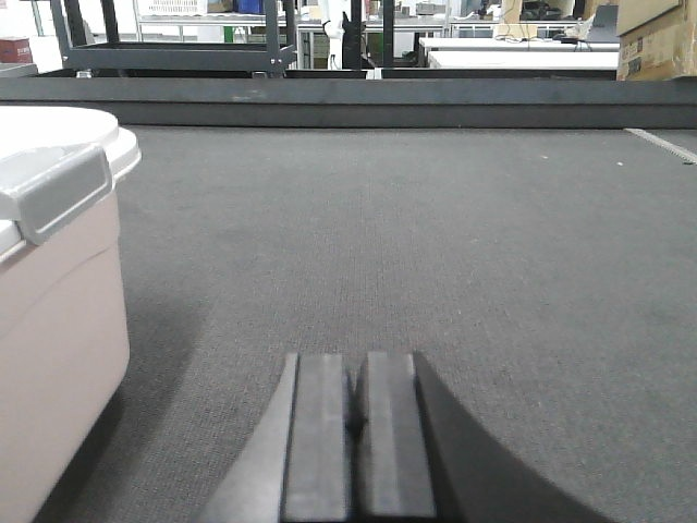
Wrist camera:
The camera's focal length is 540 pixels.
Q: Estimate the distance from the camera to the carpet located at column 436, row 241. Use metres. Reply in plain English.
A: The carpet located at column 436, row 241 has a depth from the camera of 0.523 m.
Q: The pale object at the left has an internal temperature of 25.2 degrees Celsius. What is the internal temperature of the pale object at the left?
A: 25.2 degrees Celsius.
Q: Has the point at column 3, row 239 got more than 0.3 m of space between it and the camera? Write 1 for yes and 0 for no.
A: 0
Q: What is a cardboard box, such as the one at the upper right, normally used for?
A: A cardboard box is normally used for storing or transporting goods.
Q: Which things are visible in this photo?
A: The photo shows a pale object with a white top and a grey latch-like part, a dark gripper, a dark grey surface with a raised edge, a brown cardboard box, and tables and metal frames in the background.
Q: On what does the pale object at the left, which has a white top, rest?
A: On the dark grey surface.
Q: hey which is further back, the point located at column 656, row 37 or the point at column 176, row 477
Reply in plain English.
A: In terms of distance to the camera, between the point located at column 656, row 37 and the point at column 176, row 477 the larger belongs to the point located at column 656, row 37.
